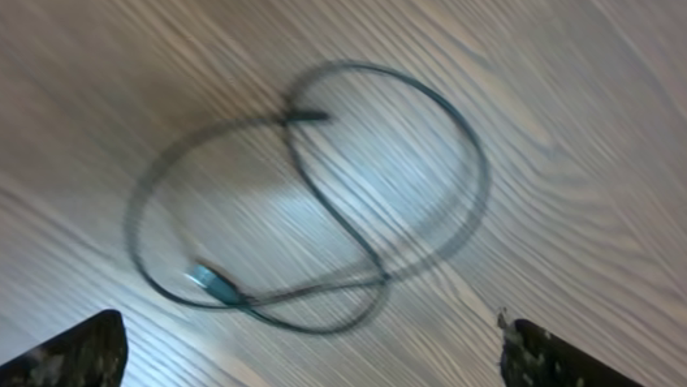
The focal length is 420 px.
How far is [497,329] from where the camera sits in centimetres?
34.9

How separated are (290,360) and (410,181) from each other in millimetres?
163

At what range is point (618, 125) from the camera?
337mm

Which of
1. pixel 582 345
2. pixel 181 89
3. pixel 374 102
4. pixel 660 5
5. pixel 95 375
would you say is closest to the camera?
pixel 95 375

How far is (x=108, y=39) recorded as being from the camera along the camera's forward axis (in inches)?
10.30

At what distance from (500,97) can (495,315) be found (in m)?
0.172

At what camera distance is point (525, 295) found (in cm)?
34.8

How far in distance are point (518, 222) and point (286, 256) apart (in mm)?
181

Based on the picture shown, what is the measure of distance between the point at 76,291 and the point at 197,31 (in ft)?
0.649

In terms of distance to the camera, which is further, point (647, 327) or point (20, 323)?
point (647, 327)

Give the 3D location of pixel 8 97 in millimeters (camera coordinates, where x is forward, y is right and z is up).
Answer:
(257, -216, 62)

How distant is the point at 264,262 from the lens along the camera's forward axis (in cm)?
30.6

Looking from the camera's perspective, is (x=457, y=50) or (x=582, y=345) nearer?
(x=457, y=50)

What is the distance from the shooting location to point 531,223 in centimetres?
33.8

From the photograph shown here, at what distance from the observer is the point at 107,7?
0.847 feet

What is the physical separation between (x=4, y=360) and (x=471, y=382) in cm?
35.4

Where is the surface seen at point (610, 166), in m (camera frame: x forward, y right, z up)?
(0.341, 0.209, 0.022)

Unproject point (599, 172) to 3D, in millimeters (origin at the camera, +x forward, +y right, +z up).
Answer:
(341, 200, 16)

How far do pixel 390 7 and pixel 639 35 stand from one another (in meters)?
0.194

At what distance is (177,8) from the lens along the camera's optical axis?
266mm

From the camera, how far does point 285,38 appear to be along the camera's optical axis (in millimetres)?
282

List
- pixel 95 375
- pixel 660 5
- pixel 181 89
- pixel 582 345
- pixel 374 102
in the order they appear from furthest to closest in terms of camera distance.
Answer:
pixel 582 345 > pixel 660 5 > pixel 374 102 > pixel 181 89 > pixel 95 375

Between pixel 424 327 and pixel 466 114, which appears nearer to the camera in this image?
pixel 466 114
